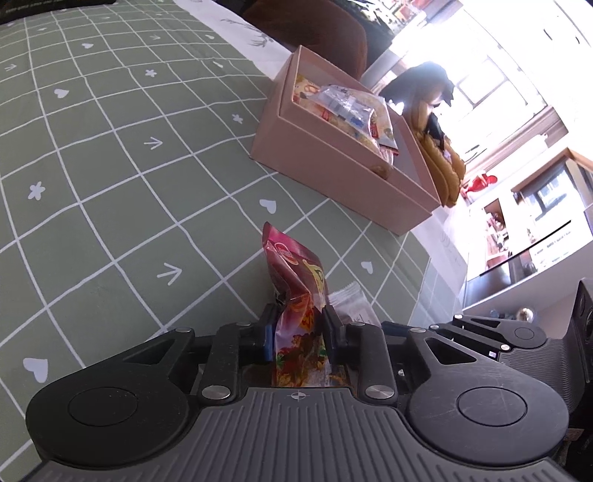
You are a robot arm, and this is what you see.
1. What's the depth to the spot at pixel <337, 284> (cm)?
About 22.4 centimeters
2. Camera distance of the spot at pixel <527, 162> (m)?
About 2.860 meters
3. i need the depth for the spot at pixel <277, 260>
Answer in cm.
About 13.7 centimeters
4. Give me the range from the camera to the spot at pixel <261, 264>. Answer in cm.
About 19.1 centimeters
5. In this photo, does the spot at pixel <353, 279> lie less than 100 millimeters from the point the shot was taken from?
No
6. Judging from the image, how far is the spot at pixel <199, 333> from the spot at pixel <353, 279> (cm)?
About 14.1 centimeters
